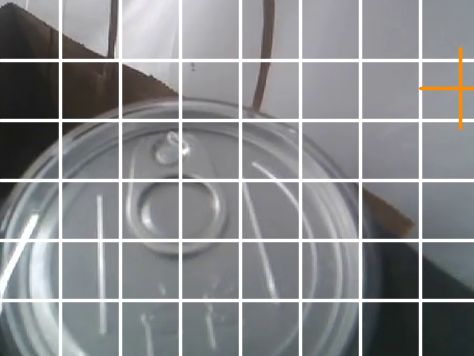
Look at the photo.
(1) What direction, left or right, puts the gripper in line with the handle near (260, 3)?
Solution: Aligning the TCP with the handle near (260, 3) requires a shift to the right.
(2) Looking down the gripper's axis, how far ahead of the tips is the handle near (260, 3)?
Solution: The along-axis distance from the fingertips to the handle near (260, 3) works out to 42.1 centimeters.
